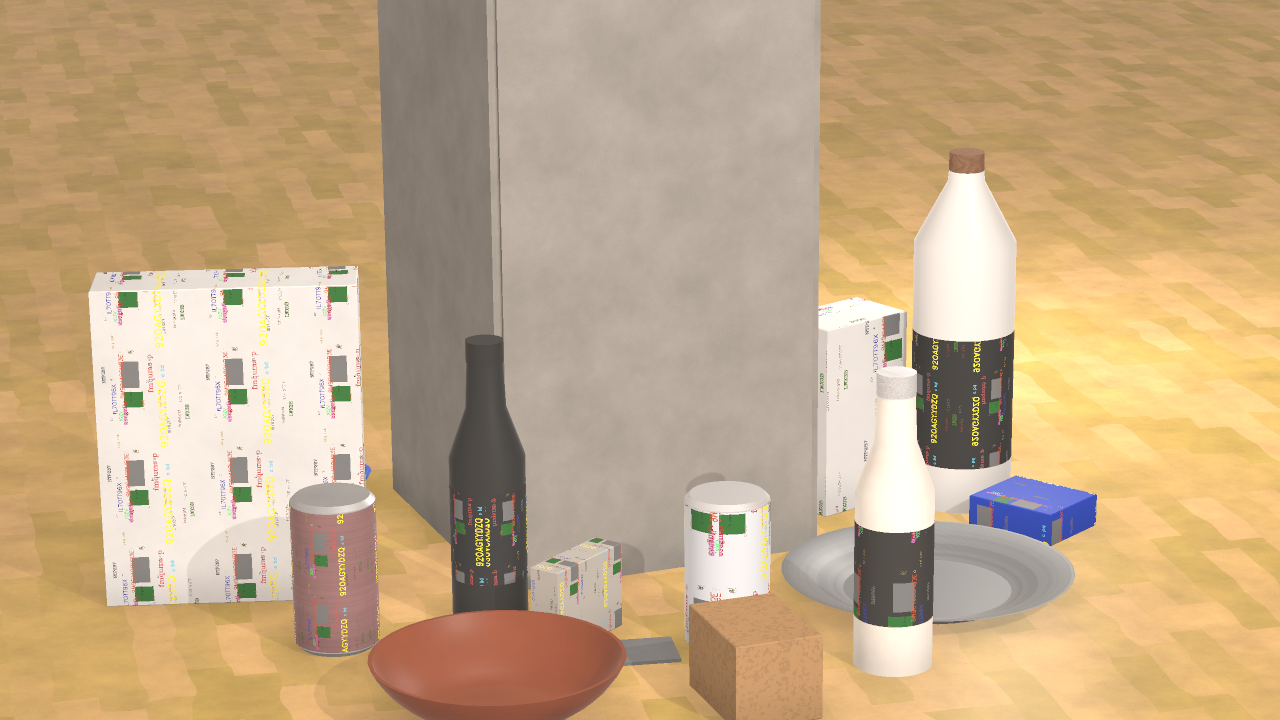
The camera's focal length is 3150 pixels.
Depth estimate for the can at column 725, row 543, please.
7.8 feet.
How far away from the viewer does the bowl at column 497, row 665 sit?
7.8 feet.
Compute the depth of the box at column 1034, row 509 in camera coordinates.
8.7 feet.
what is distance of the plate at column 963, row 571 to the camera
8.5 feet.
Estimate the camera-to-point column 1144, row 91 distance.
14.7 feet.
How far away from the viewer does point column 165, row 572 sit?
8.3 feet.
